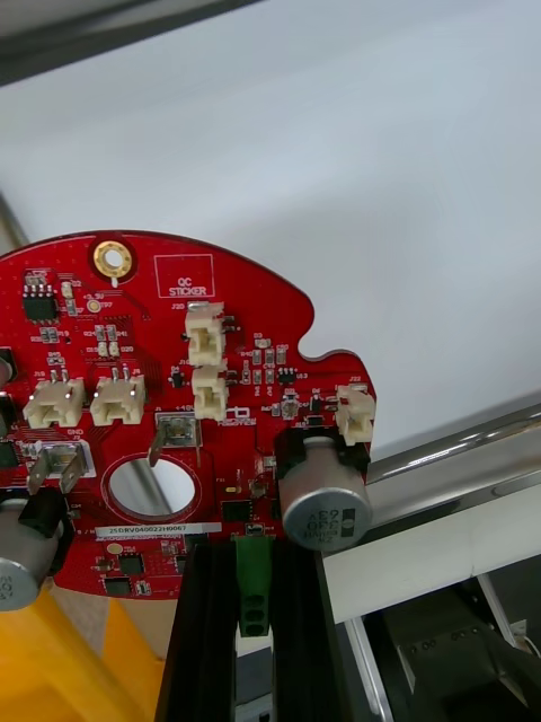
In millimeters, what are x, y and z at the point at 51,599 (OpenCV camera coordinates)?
(-80, 96, 168)

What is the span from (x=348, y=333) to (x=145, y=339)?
0.424 ft

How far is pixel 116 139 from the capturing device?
156 millimetres

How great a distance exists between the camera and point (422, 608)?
0.551 m

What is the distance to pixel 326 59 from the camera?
0.512 feet

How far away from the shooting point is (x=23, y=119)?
0.149 metres

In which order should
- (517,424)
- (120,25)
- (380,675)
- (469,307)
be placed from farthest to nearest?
(380,675), (517,424), (469,307), (120,25)

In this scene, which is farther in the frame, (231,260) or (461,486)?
(461,486)

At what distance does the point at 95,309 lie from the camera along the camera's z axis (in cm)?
9.1

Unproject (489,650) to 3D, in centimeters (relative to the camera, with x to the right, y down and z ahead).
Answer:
(25.3, 33.0, 48.2)

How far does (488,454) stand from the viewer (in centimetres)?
23.4

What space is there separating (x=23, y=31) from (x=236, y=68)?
6.8 cm

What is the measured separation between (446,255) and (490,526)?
19.4cm

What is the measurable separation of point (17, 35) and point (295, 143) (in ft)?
0.319

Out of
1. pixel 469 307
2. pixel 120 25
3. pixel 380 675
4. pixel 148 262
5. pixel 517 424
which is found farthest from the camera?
pixel 380 675

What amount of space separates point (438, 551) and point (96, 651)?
21.3 cm

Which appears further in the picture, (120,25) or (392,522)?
(392,522)

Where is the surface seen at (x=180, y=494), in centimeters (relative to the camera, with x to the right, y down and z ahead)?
(-4.1, 7.5, 22.8)

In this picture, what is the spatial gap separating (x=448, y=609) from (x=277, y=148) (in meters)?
0.585

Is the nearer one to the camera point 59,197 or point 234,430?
point 234,430

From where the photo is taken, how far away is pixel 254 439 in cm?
10.6

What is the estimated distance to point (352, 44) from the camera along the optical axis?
0.155m

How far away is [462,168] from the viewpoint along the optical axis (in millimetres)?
180
